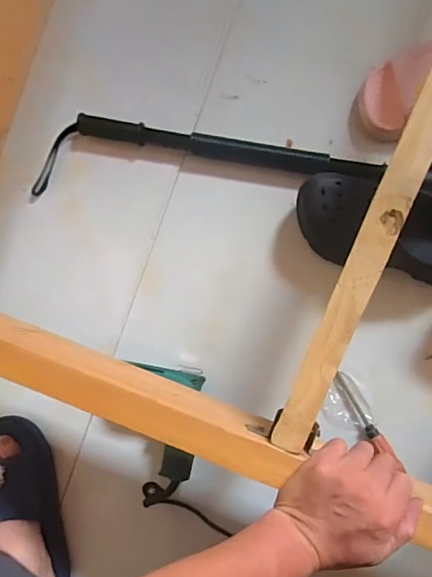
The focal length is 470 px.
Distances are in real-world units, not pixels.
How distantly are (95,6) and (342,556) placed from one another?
0.79 m

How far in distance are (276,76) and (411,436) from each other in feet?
1.83

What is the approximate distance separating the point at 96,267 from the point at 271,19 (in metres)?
0.45

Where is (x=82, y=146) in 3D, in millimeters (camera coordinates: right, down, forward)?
(-187, -196, 786)

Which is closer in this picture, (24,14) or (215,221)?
(24,14)

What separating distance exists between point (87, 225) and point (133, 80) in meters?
0.22

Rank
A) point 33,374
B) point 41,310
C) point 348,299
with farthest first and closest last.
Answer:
point 41,310 > point 33,374 > point 348,299

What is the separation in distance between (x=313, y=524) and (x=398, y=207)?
30.1 cm

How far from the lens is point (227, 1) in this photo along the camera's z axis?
2.556 ft

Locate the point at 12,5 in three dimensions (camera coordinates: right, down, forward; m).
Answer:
(-0.190, -0.263, 0.560)

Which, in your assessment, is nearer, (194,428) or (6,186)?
(194,428)

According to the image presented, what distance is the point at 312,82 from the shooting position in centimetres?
73.6

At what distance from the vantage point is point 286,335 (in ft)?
2.33

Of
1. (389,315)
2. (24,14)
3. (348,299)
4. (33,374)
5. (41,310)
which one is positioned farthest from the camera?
(41,310)

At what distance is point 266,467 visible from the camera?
1.401 feet

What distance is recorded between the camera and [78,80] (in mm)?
778

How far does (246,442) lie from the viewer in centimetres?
43.5

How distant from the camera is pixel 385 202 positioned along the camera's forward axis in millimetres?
443

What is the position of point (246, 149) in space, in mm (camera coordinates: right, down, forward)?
(50, -192, 737)

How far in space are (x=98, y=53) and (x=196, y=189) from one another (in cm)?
23.3

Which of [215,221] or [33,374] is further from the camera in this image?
[215,221]

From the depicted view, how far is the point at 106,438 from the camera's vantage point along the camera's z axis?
29.02 inches

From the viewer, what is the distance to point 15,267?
2.668 ft
